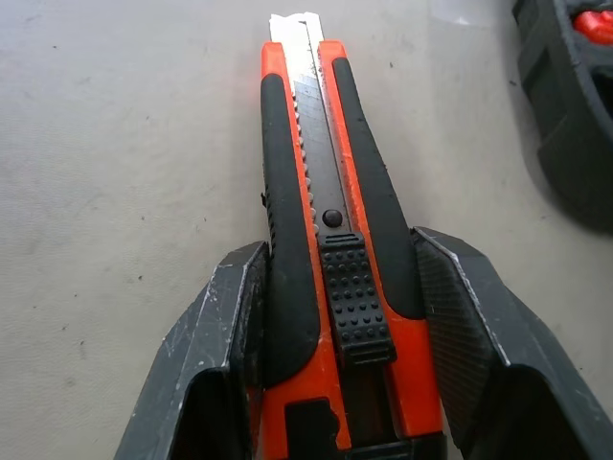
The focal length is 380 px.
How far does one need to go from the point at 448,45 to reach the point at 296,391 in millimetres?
138

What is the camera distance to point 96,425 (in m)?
0.08

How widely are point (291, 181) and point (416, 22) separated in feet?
0.33

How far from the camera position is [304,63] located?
11.8cm

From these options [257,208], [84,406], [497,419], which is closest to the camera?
[497,419]

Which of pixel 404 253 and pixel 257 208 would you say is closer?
pixel 404 253

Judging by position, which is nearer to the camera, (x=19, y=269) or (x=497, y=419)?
(x=497, y=419)

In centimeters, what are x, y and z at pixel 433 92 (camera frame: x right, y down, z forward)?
(4.5, -4.9, 13.3)

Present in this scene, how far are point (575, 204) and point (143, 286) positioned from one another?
127mm

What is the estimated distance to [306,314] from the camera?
79 millimetres

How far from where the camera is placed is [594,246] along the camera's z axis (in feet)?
0.36

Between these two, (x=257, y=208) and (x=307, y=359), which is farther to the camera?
(x=257, y=208)

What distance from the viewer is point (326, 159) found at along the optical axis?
10.2 cm

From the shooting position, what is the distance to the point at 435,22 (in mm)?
152

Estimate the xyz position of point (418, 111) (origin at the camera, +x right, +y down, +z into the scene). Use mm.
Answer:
(38, -40, 128)

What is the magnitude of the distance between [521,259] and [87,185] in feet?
0.41

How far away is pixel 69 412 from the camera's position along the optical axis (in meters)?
0.08

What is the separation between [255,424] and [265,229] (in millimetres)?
54

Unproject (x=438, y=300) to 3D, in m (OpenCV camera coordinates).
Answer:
(0.026, 0.014, 0.075)

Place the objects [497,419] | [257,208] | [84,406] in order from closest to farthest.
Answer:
[497,419] < [84,406] < [257,208]

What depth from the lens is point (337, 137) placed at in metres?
0.10

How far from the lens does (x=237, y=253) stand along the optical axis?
83mm

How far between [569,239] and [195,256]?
0.351 feet
